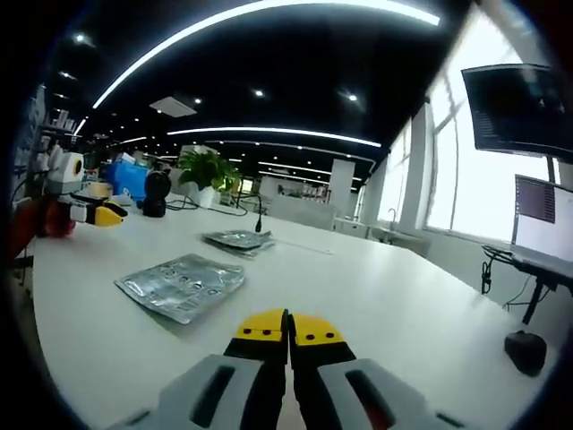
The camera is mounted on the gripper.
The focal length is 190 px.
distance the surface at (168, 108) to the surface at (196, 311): 473.8 centimeters
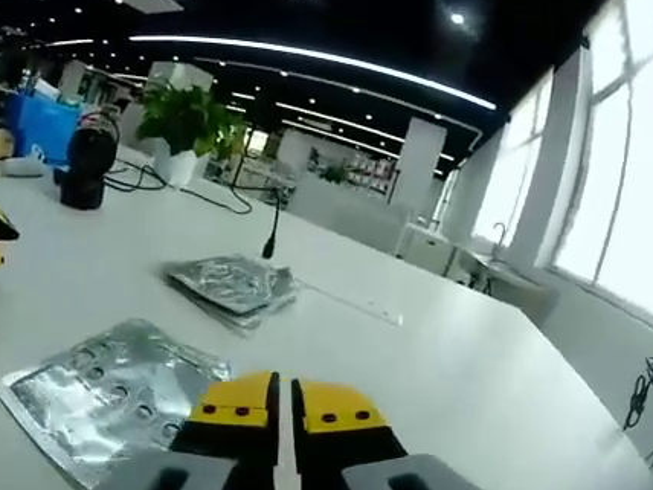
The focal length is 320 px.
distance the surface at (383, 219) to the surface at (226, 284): 89.0 centimeters
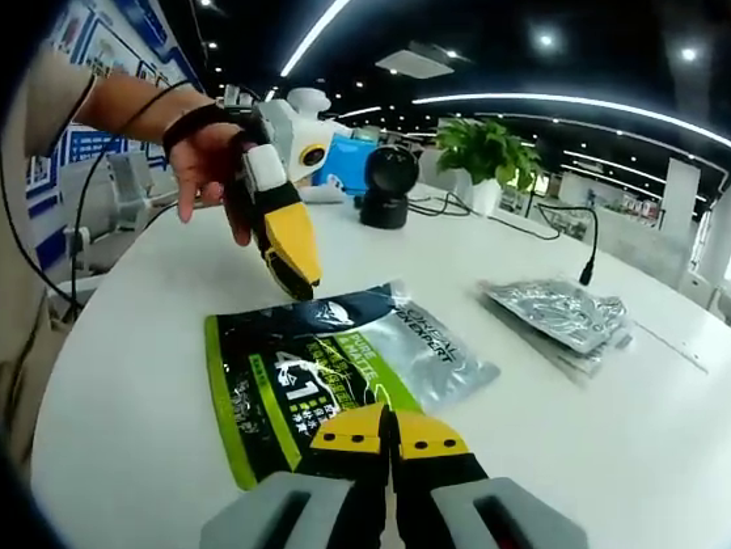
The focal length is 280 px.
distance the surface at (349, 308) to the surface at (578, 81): 423.9 centimeters
